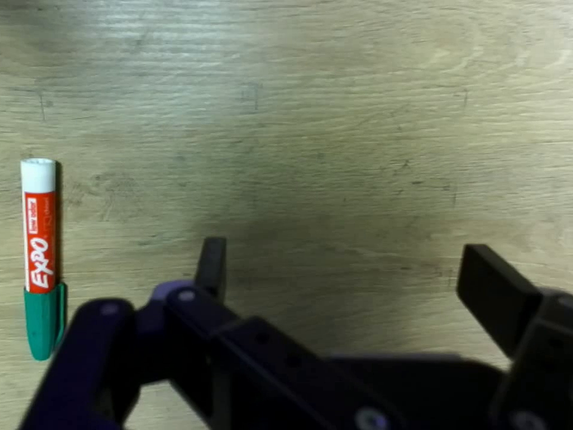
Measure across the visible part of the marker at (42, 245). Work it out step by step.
Physical size ≈ 13.5 cm
Edges: (40, 158), (46, 359)
Size in pixels = √((46 - 40)² + (359 - 158)²) = 201 px
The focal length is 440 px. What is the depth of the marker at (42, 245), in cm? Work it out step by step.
Distance = focal length × physical size / size in pixels = 440 × 13.5 / 201 = 29.6 cm
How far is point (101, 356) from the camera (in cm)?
9.1
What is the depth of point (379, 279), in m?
0.307
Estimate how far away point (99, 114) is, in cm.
26.0
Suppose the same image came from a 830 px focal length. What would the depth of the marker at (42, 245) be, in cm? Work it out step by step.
Distance = focal length × physical size / size in pixels = 830 × 13.5 / 201 = 55.7 cm
